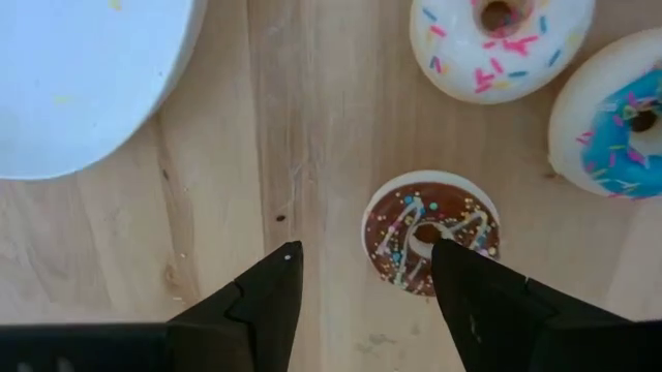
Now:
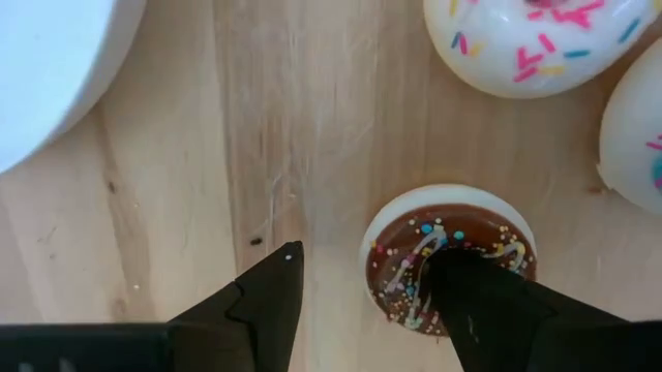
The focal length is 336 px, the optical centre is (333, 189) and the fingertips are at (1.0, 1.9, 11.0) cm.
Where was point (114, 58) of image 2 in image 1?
[178, 74]
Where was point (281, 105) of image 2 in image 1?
[301, 109]
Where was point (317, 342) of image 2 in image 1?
[327, 297]
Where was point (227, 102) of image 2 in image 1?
[258, 106]
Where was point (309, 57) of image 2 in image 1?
[323, 71]
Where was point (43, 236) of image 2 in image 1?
[109, 216]
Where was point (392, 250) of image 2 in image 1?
[381, 216]
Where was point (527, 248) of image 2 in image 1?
[489, 215]
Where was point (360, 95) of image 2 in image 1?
[363, 100]
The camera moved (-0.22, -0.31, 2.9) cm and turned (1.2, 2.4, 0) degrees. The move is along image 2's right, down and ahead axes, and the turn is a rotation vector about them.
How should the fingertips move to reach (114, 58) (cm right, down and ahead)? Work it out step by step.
Match in image 1: (178, 74)
Lens distortion: small
Without the rotation = (178, 74) rotated by (-1.2, -2.4, 0) degrees = (162, 80)
Disparity in x = 162 − 114 = 48 px
Pixels from centre = 162 − 333 = -171 px
Depth = (focal length × move right − pixels from centre × move ahead) ÷ disparity = (336 × (-0.22) − (-171) × 2.9) ÷ 48 = (-73.92 − (-495.9)) ÷ 48 = 421.98 ÷ 48 = 8.8 cm
Right of the camera = (x − centre x) × depth ÷ focal length = (114 − 333) × 8.8 ÷ 336 = -5.7 cm
Down from the camera = (y − centre y) × depth ÷ focal length = (58 − 189) × 8.8 ÷ 336 = -3.4 cm
From the fingertips = (right, down, depth) − fingertips = (-5.7, -3.4, 8.8) − (1.0, 1.9, 11.0) = (-6.7, -5.3, -2.2) cm
Would closing now pinch that exact spot? no
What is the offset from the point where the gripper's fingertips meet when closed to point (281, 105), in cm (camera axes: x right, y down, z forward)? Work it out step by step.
Match in image 1: (301, 109)
Lens distortion: small
Without the rotation = (301, 109) rotated by (-1.2, -2.4, 0) degrees = (287, 116)
Disparity in y = 116 − 105 = 11 px
Pixels from centre = 116 − 189 = -73 px
Depth = (focal length × move down − pixels from centre × move ahead) ÷ disparity = (336 × (-0.31) − (-73) × 2.9) ÷ 11 = (-104.16 − (-211.7)) ÷ 11 = 107.54 ÷ 11 = 9.8 cm
Right of the camera = (x − centre x) × depth ÷ focal length = (281 − 333) × 9.8 ÷ 336 = -1.5 cm
Down from the camera = (y − centre y) × depth ÷ focal length = (105 − 189) × 9.8 ÷ 336 = -2.5 cm
From the fingertips = (right, down, depth) − fingertips = (-1.5, -2.5, 9.8) − (1.0, 1.9, 11.0) = (-2.5, -4.4, -1.2) cm
Would closing now pinch that exact spot? no
